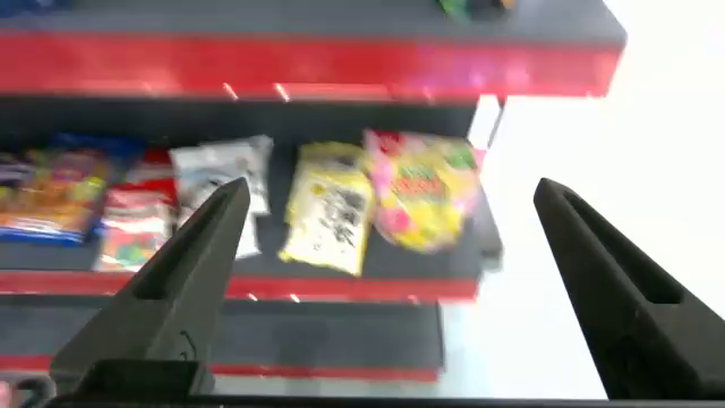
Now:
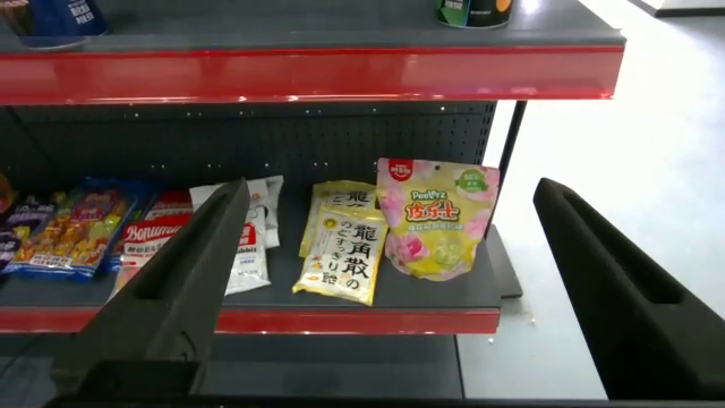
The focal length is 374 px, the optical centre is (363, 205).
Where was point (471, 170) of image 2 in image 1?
[460, 148]
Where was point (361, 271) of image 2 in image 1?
[348, 239]
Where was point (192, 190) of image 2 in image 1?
[174, 153]
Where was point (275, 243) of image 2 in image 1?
[265, 211]
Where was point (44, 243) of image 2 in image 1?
[24, 205]
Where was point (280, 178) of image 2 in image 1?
[266, 142]
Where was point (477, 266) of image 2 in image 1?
[462, 240]
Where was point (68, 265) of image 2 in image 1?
[52, 229]
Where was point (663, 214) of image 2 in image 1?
[642, 177]
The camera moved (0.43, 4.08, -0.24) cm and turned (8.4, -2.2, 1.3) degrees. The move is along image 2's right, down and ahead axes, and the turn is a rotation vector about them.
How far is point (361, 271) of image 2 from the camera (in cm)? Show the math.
In image 1: (348, 239)
Lens distortion: small
Without the rotation = (348, 239) rotated by (-8.4, 2.2, -1.3) degrees = (364, 296)
Shift in y = 296 − 271 = 25 px
Pixels from centre = 296 − 205 = 91 px
Depth = (focal length × move down − pixels from centre × move ahead) ÷ shift = (374 × 4.08 − 91 × (-0.24)) ÷ 25 = (1525.92 − (-21.84)) ÷ 25 = 1547.76 ÷ 25 = 61.9 cm
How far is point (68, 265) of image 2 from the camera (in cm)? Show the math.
In image 1: (52, 229)
Lens distortion: small
Without the rotation = (52, 229) rotated by (-8.4, 2.2, -1.3) degrees = (71, 290)
Shift in y = 290 − 265 = 25 px
Pixels from centre = 290 − 205 = 85 px
Depth = (focal length × move down − pixels from centre × move ahead) ÷ shift = (374 × 4.08 − 85 × (-0.24)) ÷ 25 = (1525.92 − (-20.4)) ÷ 25 = 1546.32 ÷ 25 = 61.9 cm
